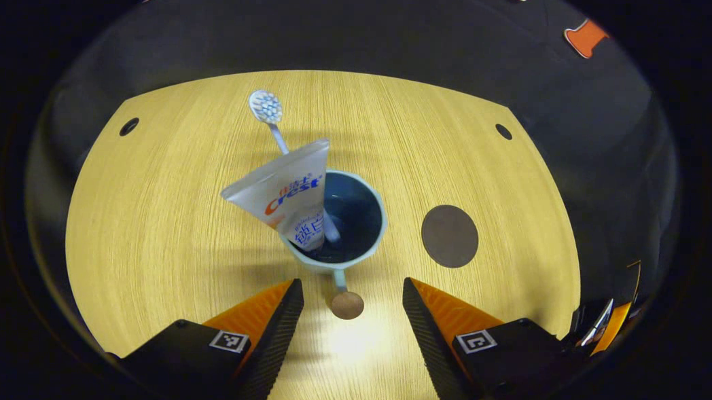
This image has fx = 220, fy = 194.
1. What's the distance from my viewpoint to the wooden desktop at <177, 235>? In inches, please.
~8.0 inches
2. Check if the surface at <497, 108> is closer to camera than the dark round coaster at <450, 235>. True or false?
False
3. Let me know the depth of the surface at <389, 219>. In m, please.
~0.266 meters
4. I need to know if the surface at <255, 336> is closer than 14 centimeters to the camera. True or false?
True
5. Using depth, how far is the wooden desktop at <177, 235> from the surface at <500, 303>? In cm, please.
~45.8 centimeters
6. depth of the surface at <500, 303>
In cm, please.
~23.5 centimeters
